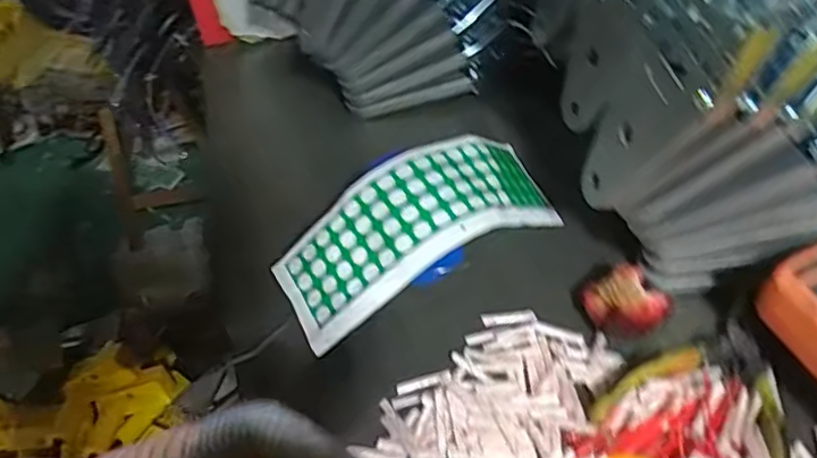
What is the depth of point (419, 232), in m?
0.361
